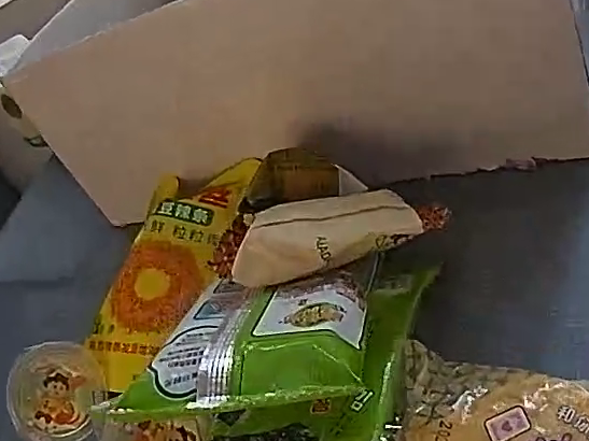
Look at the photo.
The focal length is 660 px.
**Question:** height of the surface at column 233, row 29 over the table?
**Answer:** 9.8 centimetres.

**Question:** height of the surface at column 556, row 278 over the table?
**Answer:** 0.0 centimetres.

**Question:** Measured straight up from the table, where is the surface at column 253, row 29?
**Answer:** 9.5 centimetres.

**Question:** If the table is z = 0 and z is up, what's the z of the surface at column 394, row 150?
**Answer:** 1.9 centimetres.

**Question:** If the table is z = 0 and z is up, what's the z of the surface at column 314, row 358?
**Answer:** 5.7 centimetres.

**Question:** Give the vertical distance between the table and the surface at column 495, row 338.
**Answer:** 0.0 centimetres.

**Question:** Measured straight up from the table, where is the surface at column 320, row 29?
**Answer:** 8.7 centimetres.

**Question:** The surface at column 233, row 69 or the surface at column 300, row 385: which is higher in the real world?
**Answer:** The surface at column 233, row 69.

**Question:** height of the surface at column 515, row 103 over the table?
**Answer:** 3.5 centimetres.

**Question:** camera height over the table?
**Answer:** 19.3 centimetres.

